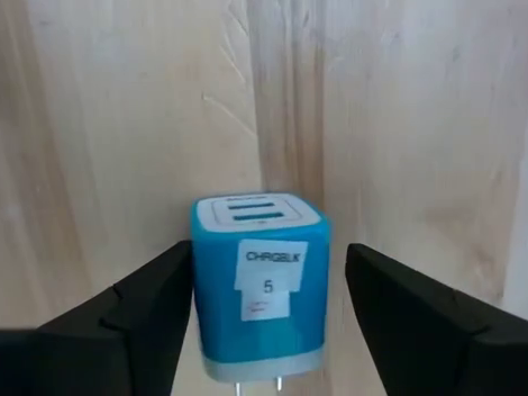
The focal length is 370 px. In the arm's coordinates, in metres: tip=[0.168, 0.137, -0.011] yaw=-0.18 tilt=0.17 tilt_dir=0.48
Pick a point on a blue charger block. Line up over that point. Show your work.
Blue charger block: pixel (261, 232)
Spot straight below the gripper: (271, 257)
Offset right in the image ≈ -0.009 m
Offset up in the image ≈ 0.018 m
Image right, in the arm's axes = (cos(yaw), sin(yaw)) = (cos(-0.18), sin(-0.18)) = (0.984, -0.179)
Image up, in the arm's axes = (-sin(yaw), cos(yaw)) = (0.179, 0.984)
Move = offset right × image right + offset up × image up = -0.009 × (0.984, -0.179) + 0.018 × (0.179, 0.984) = (-0.006, 0.019) m
Goal = tip + move = (0.168, 0.137) + (-0.006, 0.019) = (0.162, 0.156) m
Length of the move = √((-0.006)² + 0.019²) = 0.01992 m
Lined up already (within 0.02 m)? 0.01992 < 0.02, so yes
